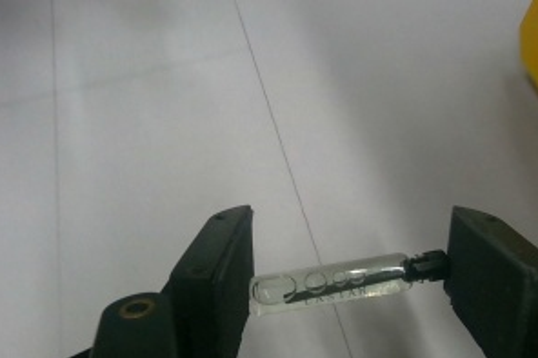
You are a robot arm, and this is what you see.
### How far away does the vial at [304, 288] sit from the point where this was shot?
8.4 cm.

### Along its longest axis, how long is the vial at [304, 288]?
3.3 cm.

